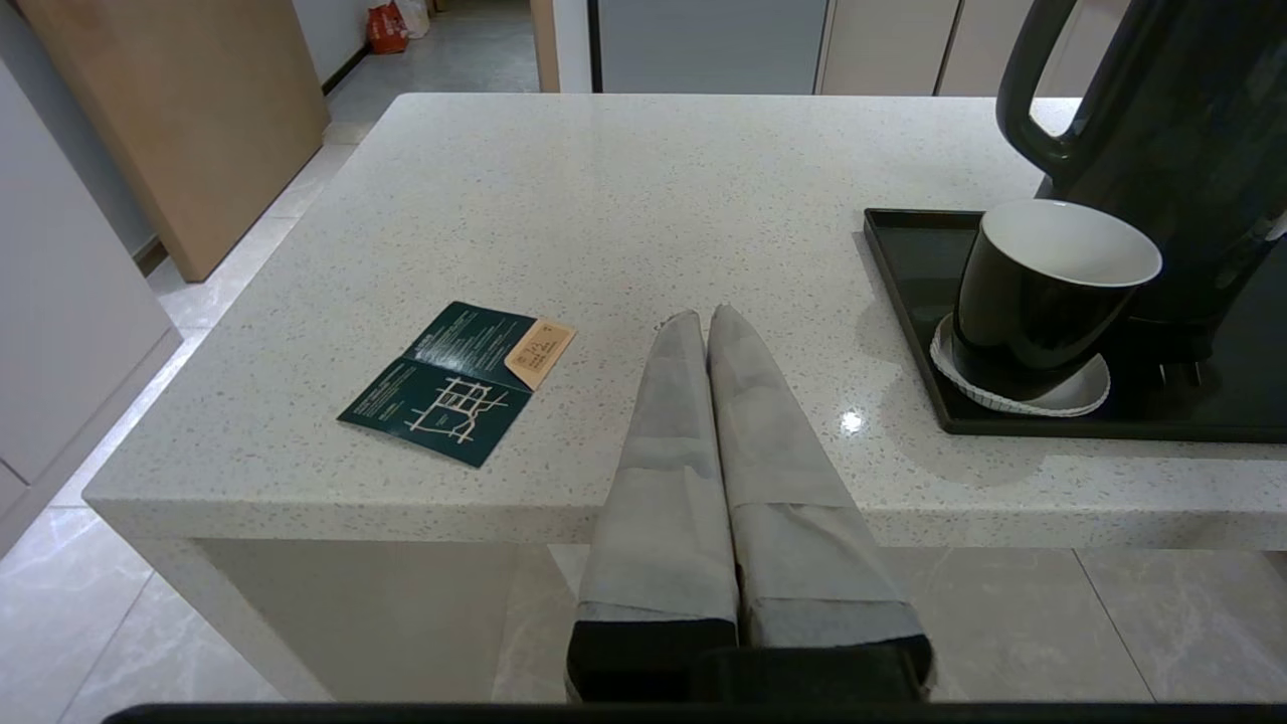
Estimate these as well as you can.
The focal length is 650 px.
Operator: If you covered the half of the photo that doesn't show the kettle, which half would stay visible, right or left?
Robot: right
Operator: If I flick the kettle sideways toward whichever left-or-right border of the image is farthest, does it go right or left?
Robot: left
